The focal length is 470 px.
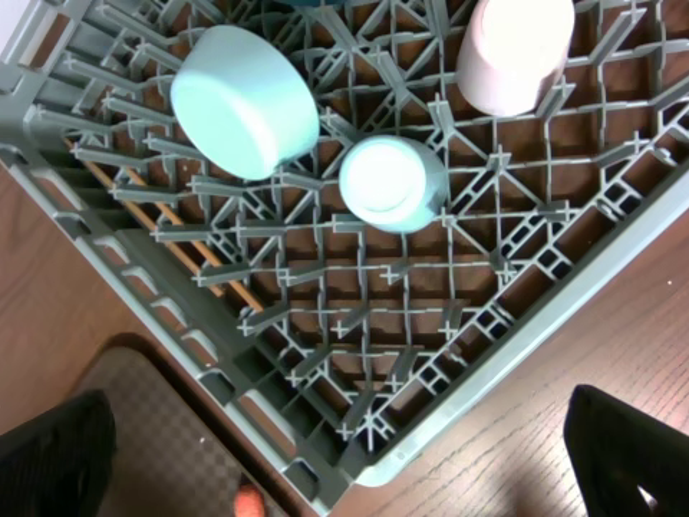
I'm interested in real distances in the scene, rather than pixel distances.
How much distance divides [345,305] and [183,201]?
0.625ft

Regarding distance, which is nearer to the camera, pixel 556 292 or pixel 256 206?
pixel 556 292

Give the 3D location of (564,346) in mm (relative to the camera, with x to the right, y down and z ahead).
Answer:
(179, 72, 383)

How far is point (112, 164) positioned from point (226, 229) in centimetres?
14.1

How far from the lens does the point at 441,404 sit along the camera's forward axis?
1.263 ft

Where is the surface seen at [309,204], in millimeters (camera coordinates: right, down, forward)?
(-32, -49, 421)

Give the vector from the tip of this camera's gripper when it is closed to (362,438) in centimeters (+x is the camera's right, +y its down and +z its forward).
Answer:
(1.9, 12.9, 32.8)

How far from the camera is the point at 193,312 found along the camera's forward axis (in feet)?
1.34

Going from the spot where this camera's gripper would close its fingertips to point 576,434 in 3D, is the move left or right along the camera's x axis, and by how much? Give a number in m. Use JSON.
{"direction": "right", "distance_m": 0.048}

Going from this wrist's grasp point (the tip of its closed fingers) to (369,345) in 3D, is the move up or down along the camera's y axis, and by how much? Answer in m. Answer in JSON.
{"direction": "down", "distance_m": 0.043}

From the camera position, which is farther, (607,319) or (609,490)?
(607,319)

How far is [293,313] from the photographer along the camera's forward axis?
1.423ft

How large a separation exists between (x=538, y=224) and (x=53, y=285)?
0.51 meters

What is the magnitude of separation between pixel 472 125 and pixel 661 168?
0.457ft

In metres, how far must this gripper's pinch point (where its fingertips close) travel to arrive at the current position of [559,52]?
0.28

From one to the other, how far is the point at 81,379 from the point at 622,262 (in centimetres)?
54.8

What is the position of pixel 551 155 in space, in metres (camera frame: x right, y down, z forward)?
(0.163, -0.081, 0.371)

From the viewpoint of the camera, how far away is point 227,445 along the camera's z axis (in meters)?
0.47

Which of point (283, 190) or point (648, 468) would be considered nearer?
point (648, 468)

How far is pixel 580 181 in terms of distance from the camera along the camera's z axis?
1.200 ft

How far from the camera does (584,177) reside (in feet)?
1.20

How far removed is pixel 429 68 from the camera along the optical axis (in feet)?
1.26

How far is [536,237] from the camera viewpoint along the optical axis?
0.37m

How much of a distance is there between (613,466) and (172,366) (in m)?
0.47

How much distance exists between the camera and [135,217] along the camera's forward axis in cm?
45.7

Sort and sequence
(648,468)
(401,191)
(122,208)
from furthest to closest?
1. (122,208)
2. (401,191)
3. (648,468)

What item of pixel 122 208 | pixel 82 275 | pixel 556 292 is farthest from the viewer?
pixel 82 275
